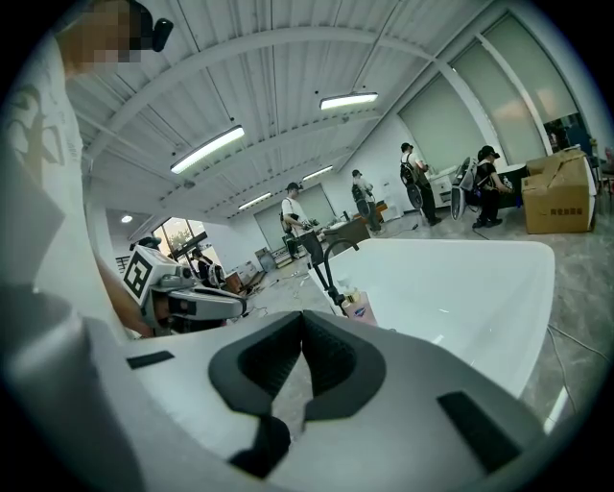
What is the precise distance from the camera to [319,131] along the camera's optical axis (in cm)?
276.2

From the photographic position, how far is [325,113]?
2.48m

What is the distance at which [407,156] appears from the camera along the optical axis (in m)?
2.17

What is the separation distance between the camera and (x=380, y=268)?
1.29m

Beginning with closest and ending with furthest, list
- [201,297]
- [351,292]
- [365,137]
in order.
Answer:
[201,297] → [351,292] → [365,137]

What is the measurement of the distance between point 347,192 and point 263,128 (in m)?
3.65

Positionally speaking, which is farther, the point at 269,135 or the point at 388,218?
the point at 388,218

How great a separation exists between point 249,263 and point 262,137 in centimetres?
408.9

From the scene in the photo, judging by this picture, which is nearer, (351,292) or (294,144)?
(351,292)

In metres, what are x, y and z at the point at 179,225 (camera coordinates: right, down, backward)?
(-4.721, -0.663, -4.404)

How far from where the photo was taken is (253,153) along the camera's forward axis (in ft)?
8.39

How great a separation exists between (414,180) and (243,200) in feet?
15.93

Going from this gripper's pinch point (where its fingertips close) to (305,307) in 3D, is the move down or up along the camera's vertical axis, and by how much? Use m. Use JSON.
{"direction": "down", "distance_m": 0.843}

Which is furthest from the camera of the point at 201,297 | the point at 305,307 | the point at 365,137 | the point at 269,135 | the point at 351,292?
the point at 365,137

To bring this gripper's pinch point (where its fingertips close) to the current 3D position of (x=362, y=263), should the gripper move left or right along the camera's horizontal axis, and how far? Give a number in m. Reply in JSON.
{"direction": "right", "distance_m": 0.579}

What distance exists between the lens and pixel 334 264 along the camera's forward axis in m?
1.46

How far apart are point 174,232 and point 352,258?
6130 mm

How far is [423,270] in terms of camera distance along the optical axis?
0.78 m

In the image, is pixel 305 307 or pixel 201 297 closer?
pixel 201 297

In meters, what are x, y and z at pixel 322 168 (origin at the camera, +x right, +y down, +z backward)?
(0.589, -2.642, -4.808)

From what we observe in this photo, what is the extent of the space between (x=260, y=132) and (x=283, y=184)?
2.64 metres

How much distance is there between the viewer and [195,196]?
305.7 cm

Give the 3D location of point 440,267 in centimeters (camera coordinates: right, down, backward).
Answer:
(77.8, 14.2, -65.6)

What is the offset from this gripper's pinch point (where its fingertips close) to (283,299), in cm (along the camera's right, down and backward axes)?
(-40.8, 97.4, -243.1)

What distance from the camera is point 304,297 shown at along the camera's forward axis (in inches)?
87.79

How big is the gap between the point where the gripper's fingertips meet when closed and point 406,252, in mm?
1113

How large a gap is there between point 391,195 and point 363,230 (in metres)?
2.75
